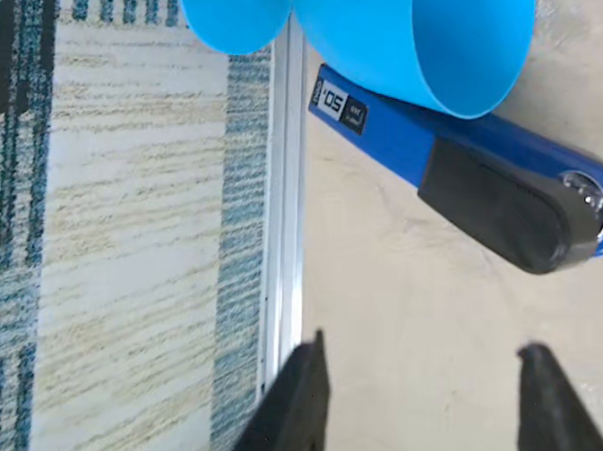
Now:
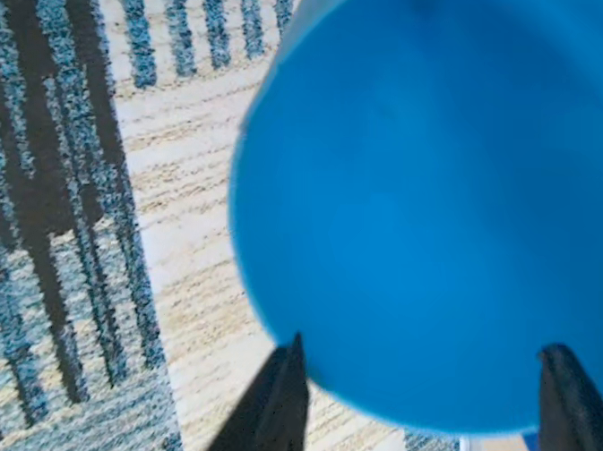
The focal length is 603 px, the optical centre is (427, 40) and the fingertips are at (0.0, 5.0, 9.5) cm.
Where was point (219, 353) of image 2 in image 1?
[82, 270]
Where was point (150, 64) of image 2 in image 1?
[85, 4]
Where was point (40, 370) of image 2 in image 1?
out of view
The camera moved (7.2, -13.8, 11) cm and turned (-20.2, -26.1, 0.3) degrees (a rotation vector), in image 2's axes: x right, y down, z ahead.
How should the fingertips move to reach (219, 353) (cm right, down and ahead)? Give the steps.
Same point in image 1: (82, 270)
Lens distortion: small
Without the rotation = (82, 270) rotated by (20.2, 26.1, -0.3) degrees = (401, 31)
Parallax in y = 31 - 353 = -322 px
Pixels from centre = 31 - 40 = -9 px
Depth = (focal length * move down - pixels from centre * move ahead) / parallax = (603 * (-13.8) - (-9) * 11) / (-322) = (-8321.4 - (-99)) / (-322) = -8222.4 / (-322) = 25.5 cm
Right of the camera ≈ -8.8 cm
Down from the camera ≈ 12.5 cm
Offset = (right, down, depth) - fingertips = (-8.8, 12.5, 25.5) - (0.0, 5.0, 9.5) = (-8.8, 7.5, 16.0) cm
Between the fingers? no
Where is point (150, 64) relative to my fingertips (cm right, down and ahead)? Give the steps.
Same point in image 1: (85, 4)
Lens distortion: small
Without the rotation = (85, 4) rotated by (20.2, 26.1, -0.3) degrees = (379, -205)
Parallax in y = -205 - 64 = -269 px
Pixels from centre = -205 - 40 = -245 px
Depth = (focal length * move down - pixels from centre * move ahead) / parallax = (603 * (-13.8) - (-245) * 11) / (-269) = (-8321.4 - (-2695)) / (-269) = -5626.4 / (-269) = 20.9 cm
Right of the camera = (x - centre x) * depth / focal length = (150 - 427) * 20.9 / 603 = -9.6 cm
Down from the camera = (y - centre y) * depth / focal length = (64 - 40) * 20.9 / 603 = 0.8 cm
Offset = (right, down, depth) - fingertips = (-9.6, 0.8, 20.9) - (0.0, 5.0, 9.5) = (-9.6, -4.2, 11.4) cm
Between the fingers? no
